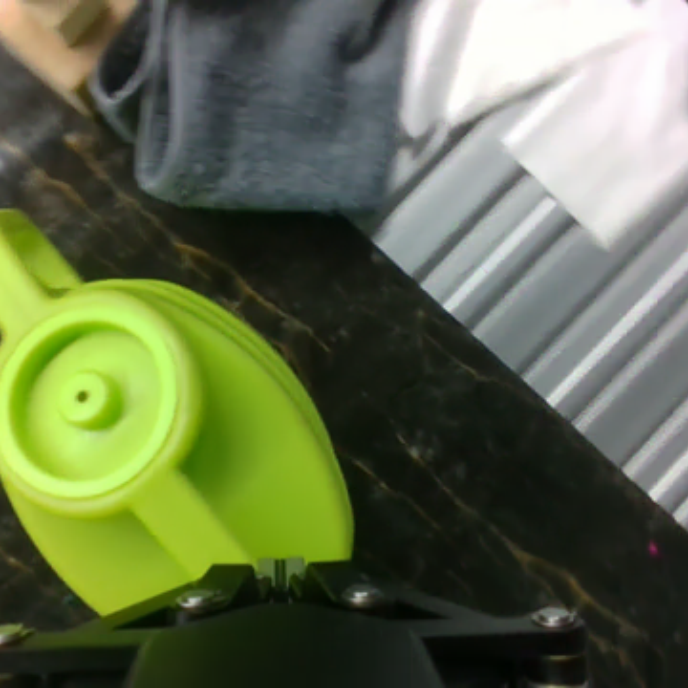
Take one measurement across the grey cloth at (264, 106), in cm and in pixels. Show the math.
Physical size: about 15.6 cm
Opposite edges: (96, 106), (398, 106)
Size in the image = 398 - 96 = 302 px
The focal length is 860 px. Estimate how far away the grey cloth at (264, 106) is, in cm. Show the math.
Distance from the camera = focal length * physical size / size in the image = 860 * 15.6 / 302 = 44.4 cm
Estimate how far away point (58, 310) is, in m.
0.32
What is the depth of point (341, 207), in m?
0.44
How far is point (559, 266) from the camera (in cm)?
48.4
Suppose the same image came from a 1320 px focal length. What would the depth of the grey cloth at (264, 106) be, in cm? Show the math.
Distance from the camera = focal length * physical size / size in the image = 1320 * 15.6 / 302 = 68.2 cm
